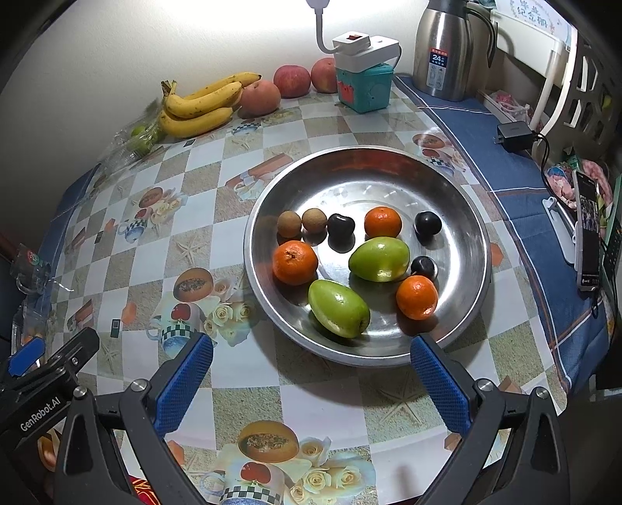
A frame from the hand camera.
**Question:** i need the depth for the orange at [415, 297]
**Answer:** approx. 0.174 m

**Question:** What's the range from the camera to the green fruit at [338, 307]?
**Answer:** approx. 0.178 m

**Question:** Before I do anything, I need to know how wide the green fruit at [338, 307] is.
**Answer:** approx. 0.036 m

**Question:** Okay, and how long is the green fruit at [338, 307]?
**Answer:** approx. 0.056 m

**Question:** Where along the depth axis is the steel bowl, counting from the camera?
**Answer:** approx. 0.266 m

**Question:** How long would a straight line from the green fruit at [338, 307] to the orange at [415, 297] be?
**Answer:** approx. 0.063 m

